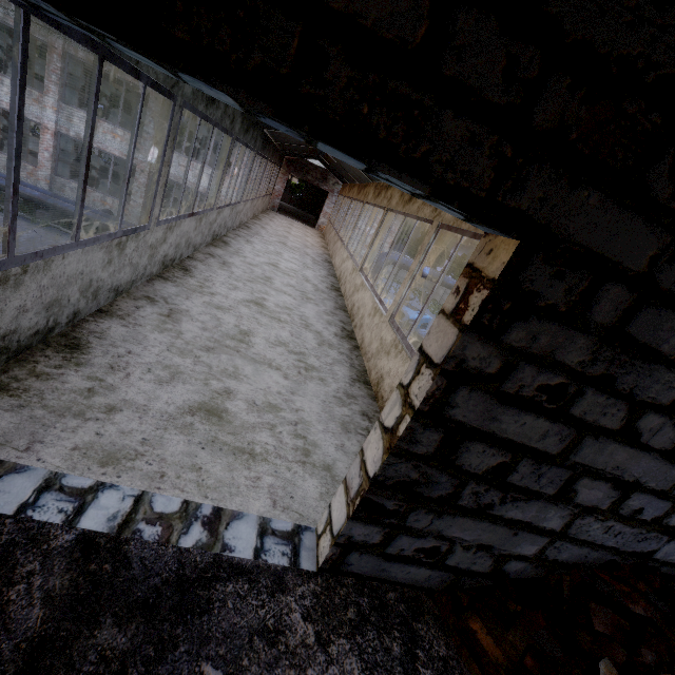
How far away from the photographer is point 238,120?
6625mm

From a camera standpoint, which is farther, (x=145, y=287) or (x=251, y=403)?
(x=145, y=287)

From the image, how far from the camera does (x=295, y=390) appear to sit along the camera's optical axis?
12.7ft

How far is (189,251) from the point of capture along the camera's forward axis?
255 inches

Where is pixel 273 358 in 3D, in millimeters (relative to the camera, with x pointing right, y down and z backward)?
(-821, 265, -4344)

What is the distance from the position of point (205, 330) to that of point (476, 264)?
3.52 metres

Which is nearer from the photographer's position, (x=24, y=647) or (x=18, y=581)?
(x=24, y=647)

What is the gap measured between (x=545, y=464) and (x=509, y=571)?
96 centimetres

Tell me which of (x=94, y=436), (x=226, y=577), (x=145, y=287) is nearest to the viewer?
(x=226, y=577)

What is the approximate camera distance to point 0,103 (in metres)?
16.4

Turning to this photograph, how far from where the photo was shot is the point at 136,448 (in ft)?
7.84

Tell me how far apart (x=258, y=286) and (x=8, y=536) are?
17.5 feet

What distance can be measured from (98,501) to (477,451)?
2184mm

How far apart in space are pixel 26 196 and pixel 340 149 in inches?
866

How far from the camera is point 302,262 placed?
10.3 meters

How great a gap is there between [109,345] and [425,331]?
14.2 m

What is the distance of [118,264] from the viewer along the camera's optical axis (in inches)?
150

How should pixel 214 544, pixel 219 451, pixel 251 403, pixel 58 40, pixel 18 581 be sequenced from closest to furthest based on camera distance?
1. pixel 18 581
2. pixel 214 544
3. pixel 219 451
4. pixel 251 403
5. pixel 58 40

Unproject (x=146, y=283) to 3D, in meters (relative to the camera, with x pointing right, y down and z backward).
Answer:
(-2.68, -0.76, -4.73)

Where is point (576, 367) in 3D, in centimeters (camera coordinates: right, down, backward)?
(117, 15, -165)

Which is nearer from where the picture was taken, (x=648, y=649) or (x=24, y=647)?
(x=24, y=647)

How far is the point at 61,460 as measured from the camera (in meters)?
2.11

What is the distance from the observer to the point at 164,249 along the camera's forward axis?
16.6 ft
